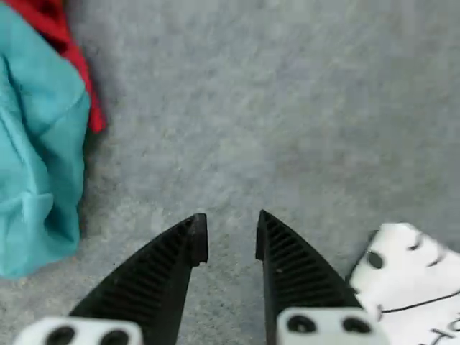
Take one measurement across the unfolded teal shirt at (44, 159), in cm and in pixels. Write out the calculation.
Actual span ≈ 10.7 cm
Edge pixels: (44, 40), (44, 264)
Span in the image = 264 − 40 = 224 px
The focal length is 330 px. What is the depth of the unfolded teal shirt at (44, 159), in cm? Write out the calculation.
Depth = focal length × actual span ÷ span in the image = 330 × 10.7 ÷ 224 = 15.8 cm
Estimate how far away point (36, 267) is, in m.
0.166
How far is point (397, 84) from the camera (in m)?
0.180
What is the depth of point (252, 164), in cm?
18.4
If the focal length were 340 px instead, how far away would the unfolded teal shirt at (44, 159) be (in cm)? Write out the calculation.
Depth = focal length × actual span ÷ span in the image = 340 × 10.7 ÷ 224 = 16.2 cm
